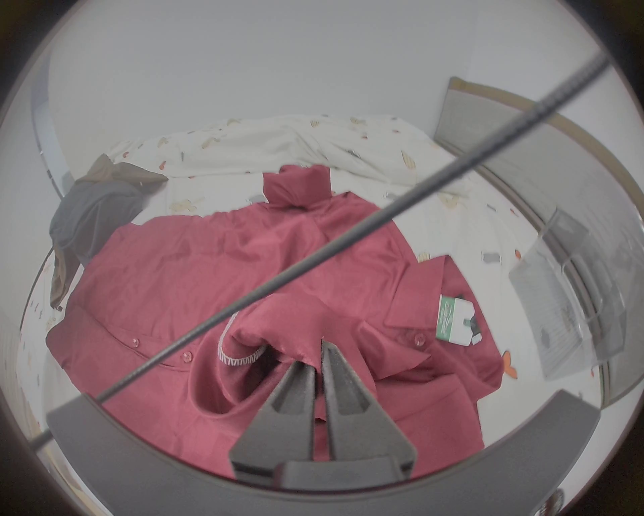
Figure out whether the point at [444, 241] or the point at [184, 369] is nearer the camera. The point at [184, 369].
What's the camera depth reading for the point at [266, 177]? Approximately 10.3 in.
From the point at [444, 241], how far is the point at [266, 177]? Approximately 12.7 in.
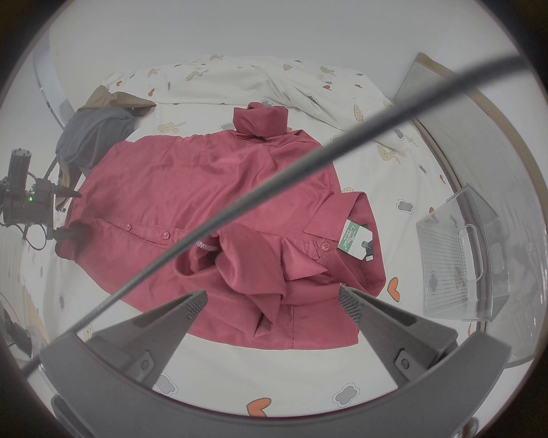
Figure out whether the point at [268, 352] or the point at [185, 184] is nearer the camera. The point at [268, 352].
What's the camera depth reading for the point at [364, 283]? Approximately 7.2 in.
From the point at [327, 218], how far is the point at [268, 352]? Approximately 8.2 in.
